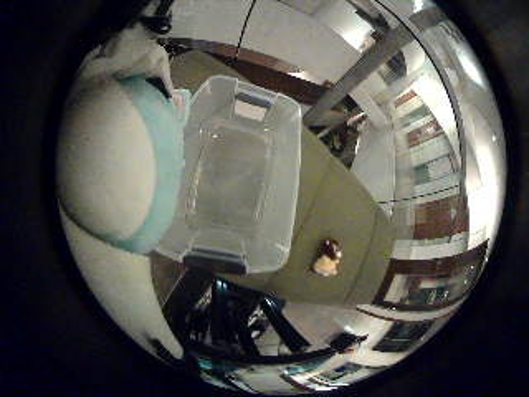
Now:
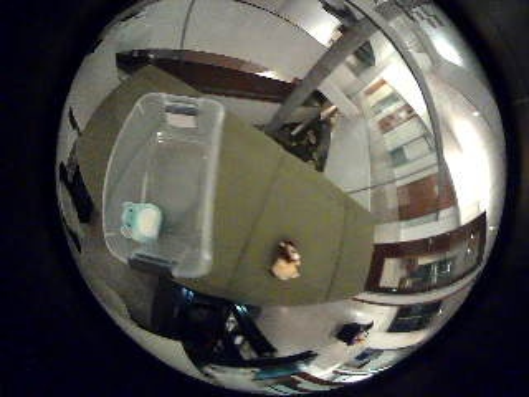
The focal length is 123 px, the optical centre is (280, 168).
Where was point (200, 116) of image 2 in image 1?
[272, 110]
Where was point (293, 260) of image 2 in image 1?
[336, 258]
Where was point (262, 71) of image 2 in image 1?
[294, 71]
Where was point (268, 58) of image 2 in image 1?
[305, 59]
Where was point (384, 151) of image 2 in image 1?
[409, 166]
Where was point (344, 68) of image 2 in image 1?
[377, 76]
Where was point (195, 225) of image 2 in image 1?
[252, 217]
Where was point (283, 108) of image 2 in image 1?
[313, 110]
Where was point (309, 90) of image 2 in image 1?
[341, 94]
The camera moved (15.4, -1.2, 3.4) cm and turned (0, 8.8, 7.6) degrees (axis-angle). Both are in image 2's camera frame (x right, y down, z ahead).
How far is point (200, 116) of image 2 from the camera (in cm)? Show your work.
Match in image 1: (272, 110)
Lens distortion: too large to triangulate
Estimated depth ≈ 34.8 cm
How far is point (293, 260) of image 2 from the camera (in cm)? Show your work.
Match in image 1: (336, 258)
Lens distortion: too large to triangulate
Estimated depth ≈ 38.8 cm
